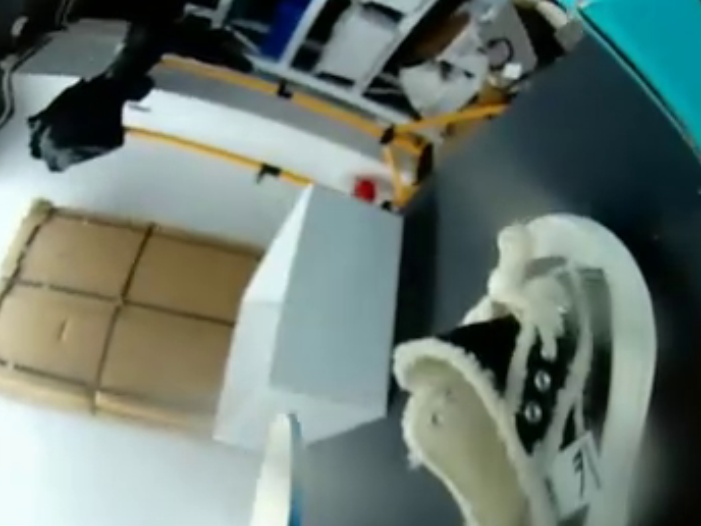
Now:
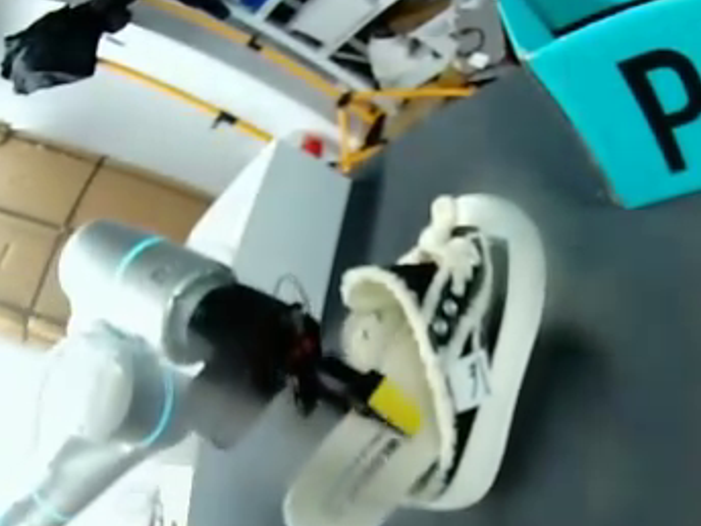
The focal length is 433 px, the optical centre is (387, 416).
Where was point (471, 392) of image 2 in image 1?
[578, 491]
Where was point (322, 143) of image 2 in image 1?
[375, 184]
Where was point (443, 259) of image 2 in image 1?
[523, 311]
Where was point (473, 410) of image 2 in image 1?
[581, 514]
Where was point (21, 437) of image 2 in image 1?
[98, 508]
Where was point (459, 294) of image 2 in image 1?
[551, 359]
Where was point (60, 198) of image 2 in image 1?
[112, 270]
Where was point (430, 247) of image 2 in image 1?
[504, 295]
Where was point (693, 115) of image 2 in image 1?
out of view
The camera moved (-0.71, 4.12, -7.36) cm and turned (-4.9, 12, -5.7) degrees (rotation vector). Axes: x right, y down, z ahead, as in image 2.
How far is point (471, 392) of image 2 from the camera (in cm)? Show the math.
In image 1: (578, 491)
Lens distortion: too large to triangulate
Estimated depth ≈ 28.5 cm
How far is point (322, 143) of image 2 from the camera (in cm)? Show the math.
In image 1: (375, 184)
Lens distortion: too large to triangulate
Estimated depth ≈ 204.0 cm
